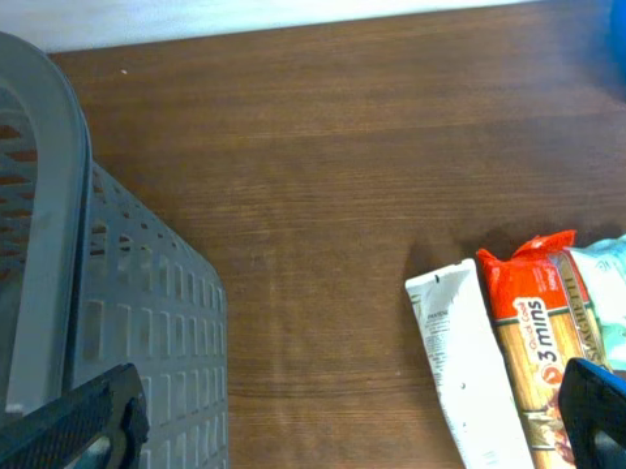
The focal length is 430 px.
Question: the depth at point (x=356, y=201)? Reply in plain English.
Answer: Close to 0.440 meters.

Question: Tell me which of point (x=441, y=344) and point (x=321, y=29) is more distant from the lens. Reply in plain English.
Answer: Farther: point (x=321, y=29)

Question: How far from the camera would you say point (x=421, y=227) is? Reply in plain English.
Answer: 0.419 meters or so.

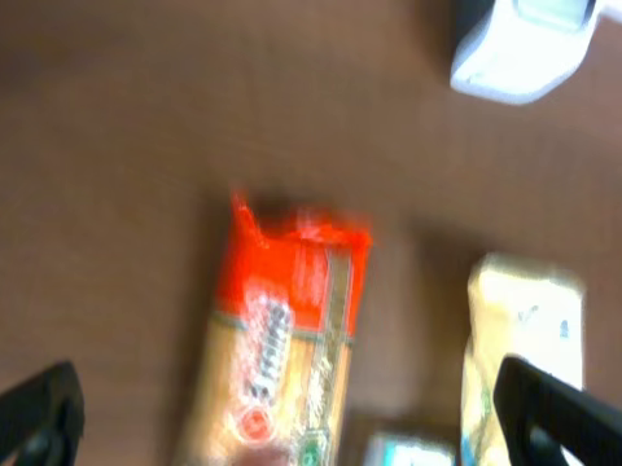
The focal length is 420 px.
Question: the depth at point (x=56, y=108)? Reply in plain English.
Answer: Close to 0.238 meters.

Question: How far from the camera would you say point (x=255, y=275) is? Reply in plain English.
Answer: 0.229 meters or so.

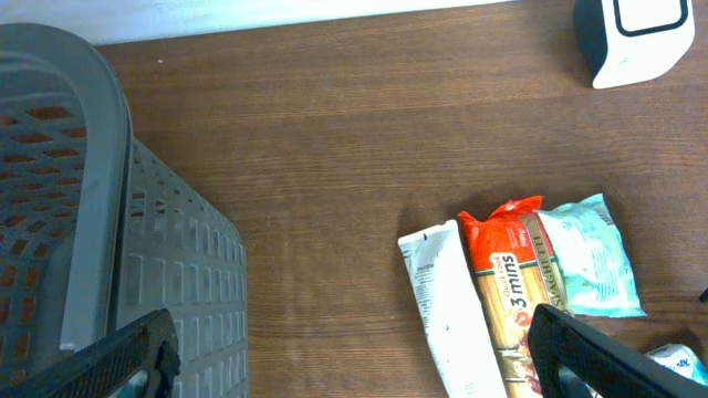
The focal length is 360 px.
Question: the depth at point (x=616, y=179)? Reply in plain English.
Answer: Close to 0.407 meters.

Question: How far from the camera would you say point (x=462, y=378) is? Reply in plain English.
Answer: 0.333 meters or so.

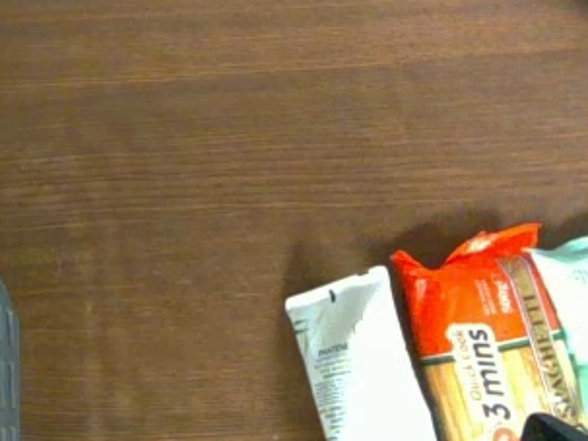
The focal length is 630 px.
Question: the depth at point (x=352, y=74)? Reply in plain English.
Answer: Close to 0.462 meters.

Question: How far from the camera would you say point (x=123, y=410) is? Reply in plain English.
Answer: 0.393 meters or so.

